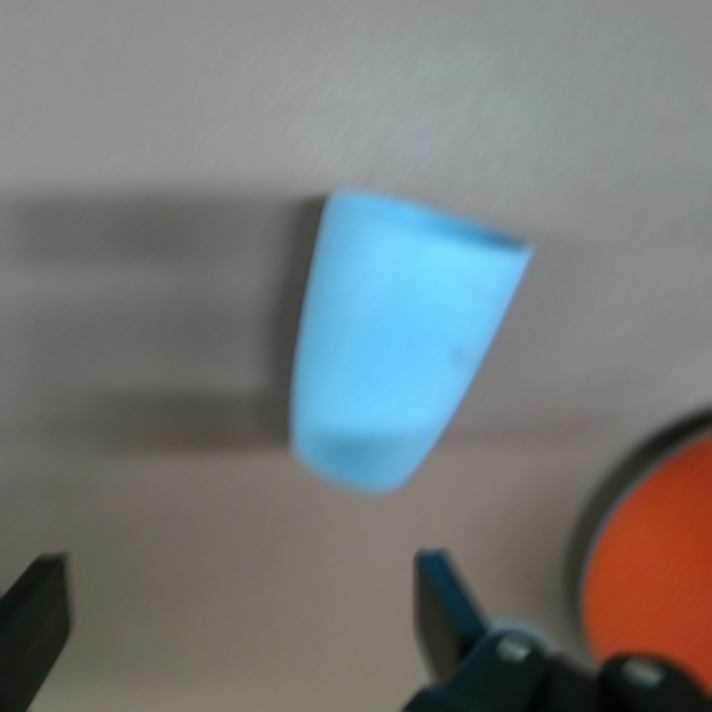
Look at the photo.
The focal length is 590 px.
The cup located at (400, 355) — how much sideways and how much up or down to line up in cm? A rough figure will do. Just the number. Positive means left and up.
-5, +5
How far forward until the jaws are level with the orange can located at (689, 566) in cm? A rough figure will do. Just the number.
6
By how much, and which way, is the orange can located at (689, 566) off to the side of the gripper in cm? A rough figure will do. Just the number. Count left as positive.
-17
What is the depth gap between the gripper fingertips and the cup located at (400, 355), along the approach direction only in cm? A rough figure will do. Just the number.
5
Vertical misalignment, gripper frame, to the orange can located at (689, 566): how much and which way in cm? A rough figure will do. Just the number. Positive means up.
-3
